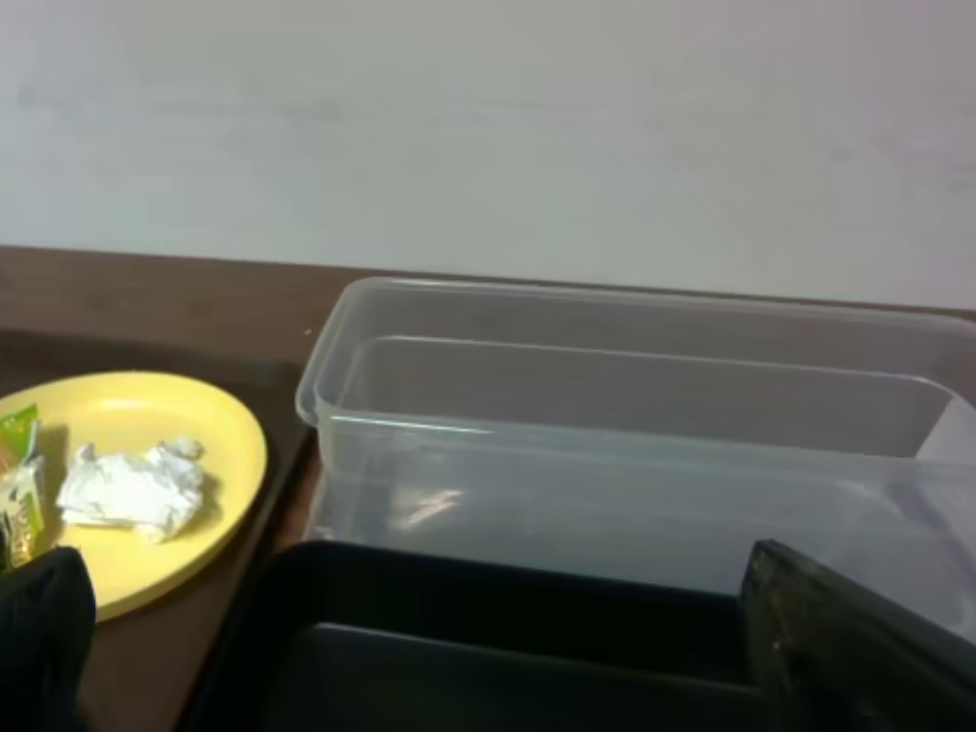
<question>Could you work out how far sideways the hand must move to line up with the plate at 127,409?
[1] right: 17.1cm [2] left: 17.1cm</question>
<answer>2</answer>
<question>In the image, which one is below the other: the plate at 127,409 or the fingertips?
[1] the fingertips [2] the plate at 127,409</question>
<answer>1</answer>
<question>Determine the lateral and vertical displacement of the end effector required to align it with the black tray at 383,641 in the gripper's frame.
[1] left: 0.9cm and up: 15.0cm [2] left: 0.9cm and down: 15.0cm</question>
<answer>2</answer>
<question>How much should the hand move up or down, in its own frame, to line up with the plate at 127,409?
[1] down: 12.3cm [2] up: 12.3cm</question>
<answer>1</answer>
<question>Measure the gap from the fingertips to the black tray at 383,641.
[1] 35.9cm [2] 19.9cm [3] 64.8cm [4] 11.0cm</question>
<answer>2</answer>
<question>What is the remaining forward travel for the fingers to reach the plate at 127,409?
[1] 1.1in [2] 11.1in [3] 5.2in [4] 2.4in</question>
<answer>2</answer>
